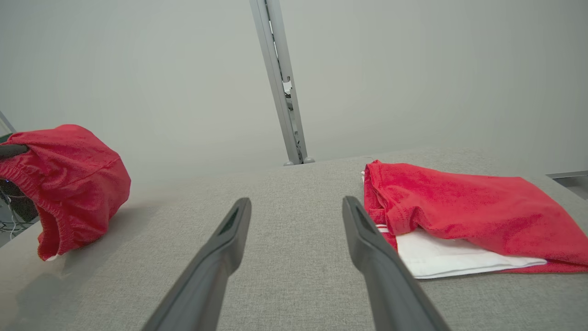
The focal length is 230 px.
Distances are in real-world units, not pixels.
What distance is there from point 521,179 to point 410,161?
15.5 cm

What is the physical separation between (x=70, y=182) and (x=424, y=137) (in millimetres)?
832

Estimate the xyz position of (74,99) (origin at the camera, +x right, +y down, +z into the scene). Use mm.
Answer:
(-724, -276, 716)

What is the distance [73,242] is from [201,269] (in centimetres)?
39.2

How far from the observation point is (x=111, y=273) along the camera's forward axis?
0.292m

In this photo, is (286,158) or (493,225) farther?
(286,158)

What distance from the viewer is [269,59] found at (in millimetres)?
628

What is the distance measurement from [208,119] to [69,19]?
456mm

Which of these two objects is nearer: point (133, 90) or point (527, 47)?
point (527, 47)

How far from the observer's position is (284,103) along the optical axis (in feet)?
2.267

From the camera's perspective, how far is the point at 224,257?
0.075m

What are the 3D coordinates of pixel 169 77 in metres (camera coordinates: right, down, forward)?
(-0.372, -0.315, 0.664)

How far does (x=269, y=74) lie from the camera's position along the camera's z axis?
25.47 inches

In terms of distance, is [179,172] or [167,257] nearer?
[167,257]

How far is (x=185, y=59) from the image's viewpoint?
25.07 inches

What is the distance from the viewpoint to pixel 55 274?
313 mm

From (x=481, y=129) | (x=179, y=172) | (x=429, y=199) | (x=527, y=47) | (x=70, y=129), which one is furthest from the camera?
(x=179, y=172)

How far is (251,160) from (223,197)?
1.317 feet

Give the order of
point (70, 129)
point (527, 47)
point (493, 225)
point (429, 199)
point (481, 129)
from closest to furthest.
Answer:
point (493, 225), point (429, 199), point (70, 129), point (527, 47), point (481, 129)

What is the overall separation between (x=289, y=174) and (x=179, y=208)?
0.208 meters

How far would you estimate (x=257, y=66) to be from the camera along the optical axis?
63.7cm

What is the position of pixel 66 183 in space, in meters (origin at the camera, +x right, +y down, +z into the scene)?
(-0.295, 0.001, 0.283)

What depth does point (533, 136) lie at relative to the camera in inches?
26.21
